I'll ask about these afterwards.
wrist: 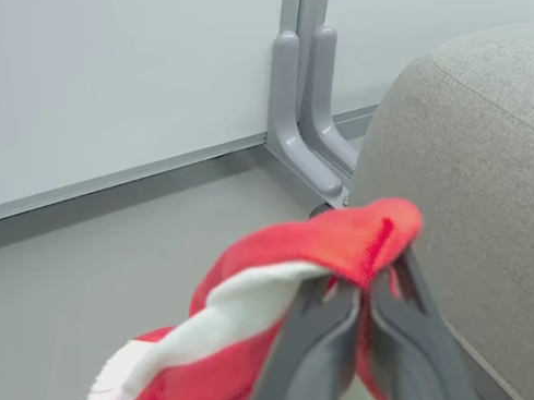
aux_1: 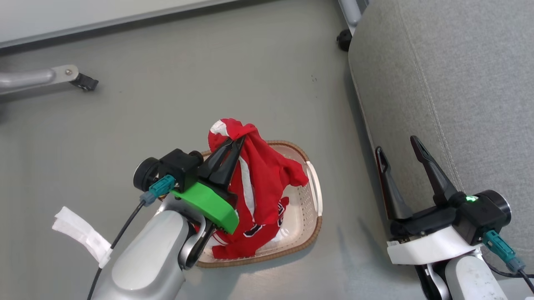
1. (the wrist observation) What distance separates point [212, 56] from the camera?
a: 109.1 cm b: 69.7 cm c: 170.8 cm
b
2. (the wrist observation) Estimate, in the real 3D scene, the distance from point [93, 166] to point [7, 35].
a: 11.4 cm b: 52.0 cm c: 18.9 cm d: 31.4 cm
c
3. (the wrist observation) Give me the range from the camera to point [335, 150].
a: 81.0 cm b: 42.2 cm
a
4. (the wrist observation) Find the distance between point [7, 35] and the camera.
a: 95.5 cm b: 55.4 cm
b
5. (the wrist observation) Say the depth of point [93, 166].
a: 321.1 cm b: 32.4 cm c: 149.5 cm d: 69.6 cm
d
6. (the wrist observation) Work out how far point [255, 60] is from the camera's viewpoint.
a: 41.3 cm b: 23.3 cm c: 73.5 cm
c
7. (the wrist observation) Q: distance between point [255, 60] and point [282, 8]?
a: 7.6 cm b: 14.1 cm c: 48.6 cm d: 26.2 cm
a
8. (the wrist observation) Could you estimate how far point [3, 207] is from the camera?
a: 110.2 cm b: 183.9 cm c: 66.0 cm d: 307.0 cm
c
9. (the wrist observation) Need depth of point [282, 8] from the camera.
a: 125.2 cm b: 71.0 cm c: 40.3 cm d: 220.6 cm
b
